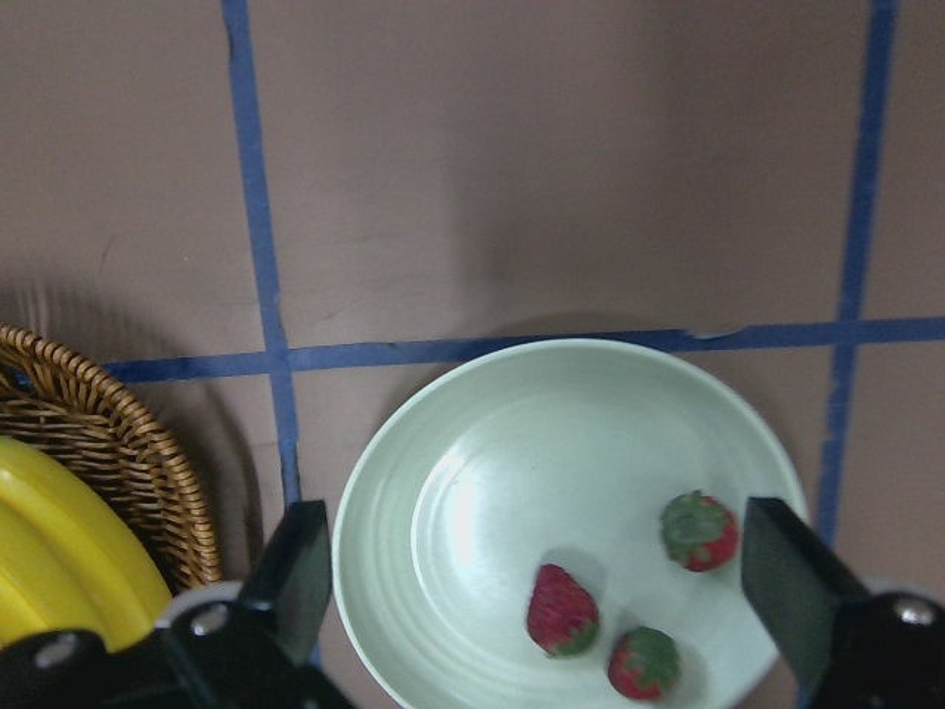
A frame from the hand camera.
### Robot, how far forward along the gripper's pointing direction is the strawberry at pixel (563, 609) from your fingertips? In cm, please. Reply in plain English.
Roughly 13.7cm ahead of the tips.

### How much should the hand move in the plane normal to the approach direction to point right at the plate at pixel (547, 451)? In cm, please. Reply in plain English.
You'd move 1.4cm right and 3.9cm down.

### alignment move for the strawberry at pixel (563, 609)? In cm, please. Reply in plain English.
2.1cm right and 10.9cm down, roughly.

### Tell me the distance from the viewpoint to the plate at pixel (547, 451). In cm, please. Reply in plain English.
Somewhere near 31.8cm.

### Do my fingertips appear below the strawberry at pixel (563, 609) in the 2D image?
No.

